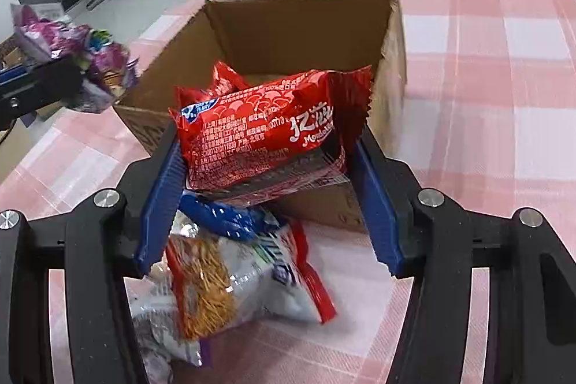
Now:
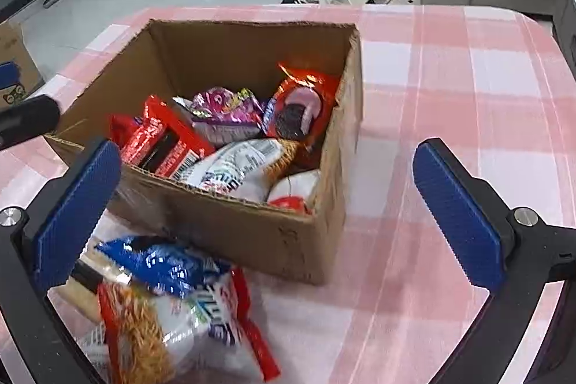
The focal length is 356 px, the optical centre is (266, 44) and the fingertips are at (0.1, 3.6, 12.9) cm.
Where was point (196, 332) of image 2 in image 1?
[260, 273]
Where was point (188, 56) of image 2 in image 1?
[242, 32]
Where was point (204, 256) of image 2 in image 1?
[265, 210]
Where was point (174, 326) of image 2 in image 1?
[239, 268]
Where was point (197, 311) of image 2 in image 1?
[261, 253]
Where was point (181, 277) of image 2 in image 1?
[246, 223]
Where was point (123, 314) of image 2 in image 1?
[190, 262]
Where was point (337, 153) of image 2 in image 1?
[384, 103]
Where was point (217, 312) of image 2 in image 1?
[279, 255]
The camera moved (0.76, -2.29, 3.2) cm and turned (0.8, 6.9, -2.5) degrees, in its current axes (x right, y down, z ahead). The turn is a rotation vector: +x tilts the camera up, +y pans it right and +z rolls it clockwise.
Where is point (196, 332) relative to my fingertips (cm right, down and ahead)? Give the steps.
In image 1: (260, 273)
Lens distortion: too large to triangulate
Depth by eye ~ 15.1 cm
Right of the camera ~ -4.1 cm
Down from the camera ~ 16.7 cm
Offset = (right, down, depth) - fingertips = (-4.1, 16.7, 15.1) - (0.1, 3.6, 12.9) = (-4.2, 13.1, 2.2) cm
Would the fingertips close on that exact spot? no
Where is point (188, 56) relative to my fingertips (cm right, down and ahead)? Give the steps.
In image 1: (242, 32)
Lens distortion: small
Corrected for the turn = (242, 32) rotated by (-0.8, -6.9, 2.5) degrees = (199, 35)
Disparity in y = 35 - 56 = -21 px
Pixels from centre = 35 - 44 = -9 px
Depth = (focal length * move down - pixels from centre * move ahead) / disparity = (356 * (-2.29) - (-9) * 3.2) / (-21) = (-815.24 - (-28.8)) / (-21) = -786.44 / (-21) = 37.4 cm
Right of the camera ~ -8.4 cm
Down from the camera ~ 1.3 cm
Offset = (right, down, depth) - fingertips = (-8.4, 1.3, 37.4) - (0.1, 3.6, 12.9) = (-8.5, -2.3, 24.5) cm
Would the fingertips close on that exact spot? no
